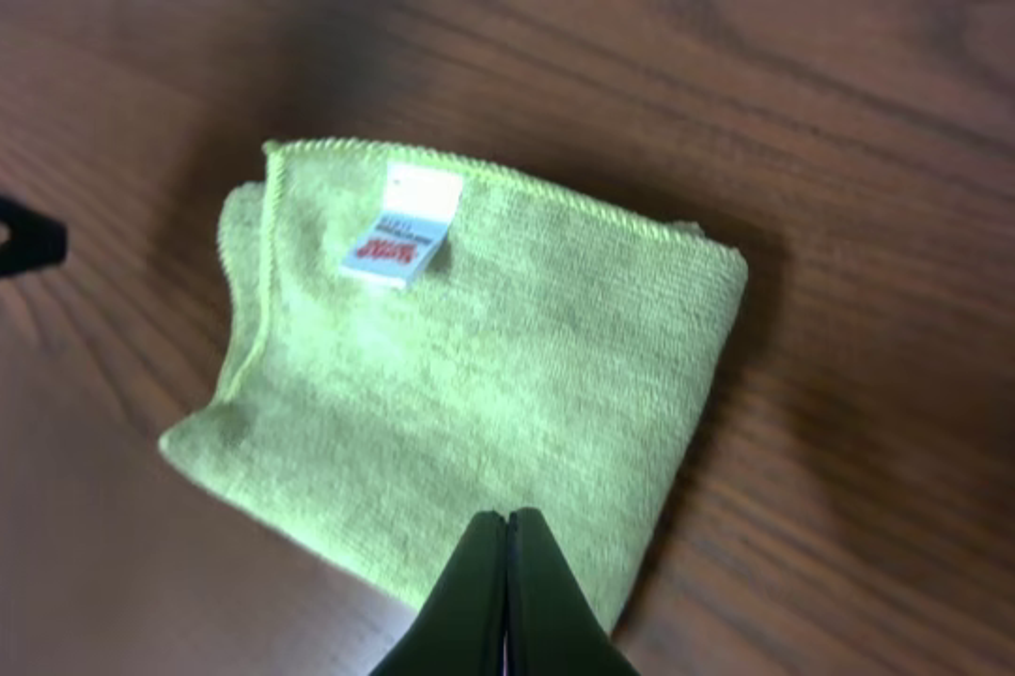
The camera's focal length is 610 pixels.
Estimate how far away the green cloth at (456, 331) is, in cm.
16.8
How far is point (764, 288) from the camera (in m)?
0.179
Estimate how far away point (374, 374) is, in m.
0.184
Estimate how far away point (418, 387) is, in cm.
17.8
